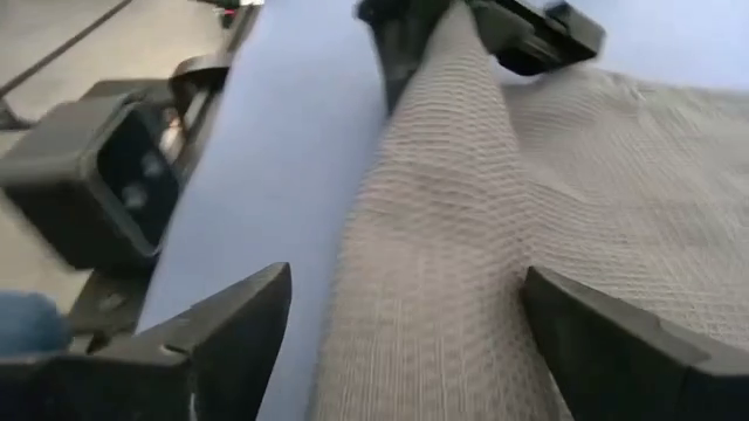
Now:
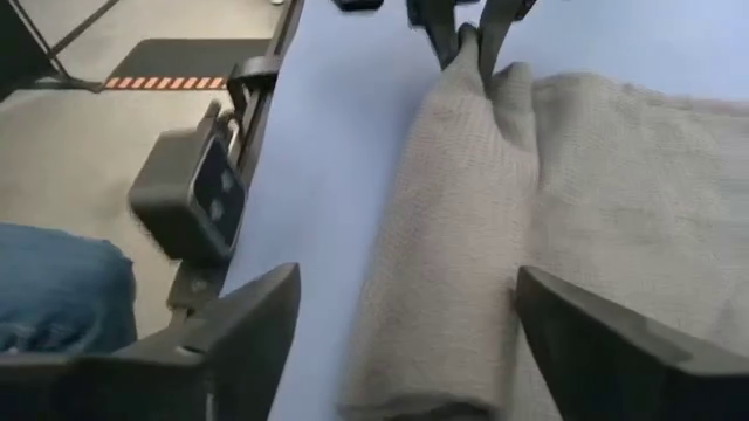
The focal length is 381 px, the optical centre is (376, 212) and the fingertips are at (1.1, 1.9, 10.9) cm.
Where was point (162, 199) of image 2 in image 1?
[43, 172]
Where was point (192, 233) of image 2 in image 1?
[97, 224]
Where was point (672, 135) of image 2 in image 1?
[681, 122]
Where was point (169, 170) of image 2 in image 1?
[59, 137]
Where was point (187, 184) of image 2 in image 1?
[83, 152]
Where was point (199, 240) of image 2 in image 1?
[108, 235]
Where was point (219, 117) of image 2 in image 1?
[151, 100]
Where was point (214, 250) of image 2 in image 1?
[130, 249]
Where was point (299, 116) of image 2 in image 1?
[252, 112]
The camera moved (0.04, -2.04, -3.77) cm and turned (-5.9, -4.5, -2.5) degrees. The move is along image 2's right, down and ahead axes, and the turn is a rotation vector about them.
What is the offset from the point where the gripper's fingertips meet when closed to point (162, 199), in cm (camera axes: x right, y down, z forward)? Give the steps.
Same point in image 1: (43, 172)
Lens distortion: small
Without the rotation = (43, 172) rotated by (5.9, 4.5, 2.5) degrees = (90, 122)
Parallax in y = 122 - 199 = -77 px
Pixels from centre = 122 - 212 = -90 px
Depth = (focal length * move down - pixels from centre * move ahead) / parallax = (381 * (-2.04) - (-90) * (-3.77)) / (-77) = (-777.24 - 339.3) / (-77) = -1116.54 / (-77) = 14.5 cm
Right of the camera = (x - centre x) * depth / focal length = (162 - 376) * 14.5 / 381 = -8.1 cm
Down from the camera = (y - centre y) * depth / focal length = (199 - 212) * 14.5 / 381 = -0.5 cm
From the fingertips = (right, down, depth) - fingertips = (-8.1, -0.5, 14.5) - (1.1, 1.9, 10.9) = (-9.2, -2.4, 3.6) cm
Between the fingers? no
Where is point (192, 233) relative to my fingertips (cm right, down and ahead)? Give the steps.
Same point in image 1: (97, 224)
Lens distortion: small
Without the rotation = (97, 224) rotated by (5.9, 4.5, 2.5) degrees = (140, 174)
Parallax in y = 174 - 233 = -59 px
Pixels from centre = 174 - 212 = -38 px
Depth = (focal length * move down - pixels from centre * move ahead) / parallax = (381 * (-2.04) - (-38) * (-3.77)) / (-59) = (-777.24 - 143.26) / (-59) = -920.5 / (-59) = 15.6 cm
Right of the camera = (x - centre x) * depth / focal length = (192 - 376) * 15.6 / 381 = -7.5 cm
Down from the camera = (y - centre y) * depth / focal length = (233 - 212) * 15.6 / 381 = 0.9 cm
From the fingertips = (right, down, depth) - fingertips = (-7.5, 0.9, 15.6) - (1.1, 1.9, 10.9) = (-8.6, -1.0, 4.7) cm
Between the fingers? no
